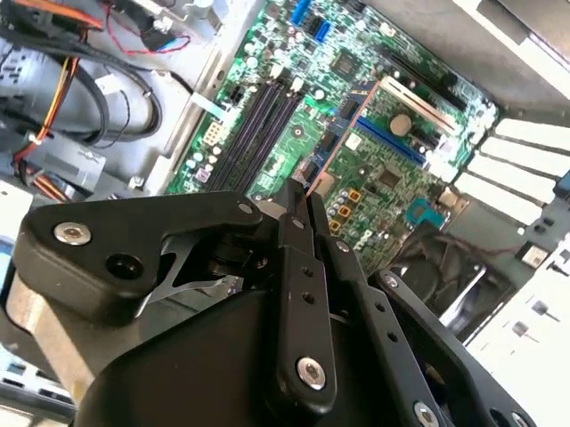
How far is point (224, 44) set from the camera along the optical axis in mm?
311

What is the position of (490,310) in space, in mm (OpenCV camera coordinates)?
(142, 67, 240)

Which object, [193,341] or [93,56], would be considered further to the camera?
[93,56]

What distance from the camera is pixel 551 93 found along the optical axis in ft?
0.85

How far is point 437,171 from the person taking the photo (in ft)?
1.18

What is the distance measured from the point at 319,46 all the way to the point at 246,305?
0.28 m

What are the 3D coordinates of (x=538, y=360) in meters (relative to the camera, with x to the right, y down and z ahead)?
(0.347, 0.202, 0.475)

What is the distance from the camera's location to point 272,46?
301 millimetres

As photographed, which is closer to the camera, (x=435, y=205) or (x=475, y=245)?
(x=475, y=245)

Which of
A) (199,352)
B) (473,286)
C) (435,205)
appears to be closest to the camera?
(199,352)

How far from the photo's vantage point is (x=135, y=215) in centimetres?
8.2

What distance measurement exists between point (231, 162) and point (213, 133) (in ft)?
0.10

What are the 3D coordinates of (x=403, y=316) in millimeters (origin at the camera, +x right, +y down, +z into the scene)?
(35, 31, 105)

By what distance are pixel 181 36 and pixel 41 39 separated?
3.97 inches

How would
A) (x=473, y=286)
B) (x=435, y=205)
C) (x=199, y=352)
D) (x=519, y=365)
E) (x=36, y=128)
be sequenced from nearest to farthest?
1. (x=199, y=352)
2. (x=473, y=286)
3. (x=36, y=128)
4. (x=435, y=205)
5. (x=519, y=365)

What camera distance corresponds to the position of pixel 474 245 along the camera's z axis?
29.1 cm

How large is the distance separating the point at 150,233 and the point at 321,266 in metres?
0.04

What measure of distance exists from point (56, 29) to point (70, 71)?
53mm

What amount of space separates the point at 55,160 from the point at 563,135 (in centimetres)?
40.5

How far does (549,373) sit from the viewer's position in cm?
48.6

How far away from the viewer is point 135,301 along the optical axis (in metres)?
0.07

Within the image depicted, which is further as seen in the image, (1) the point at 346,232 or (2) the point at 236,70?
(1) the point at 346,232

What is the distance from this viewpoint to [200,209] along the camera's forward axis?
0.319ft
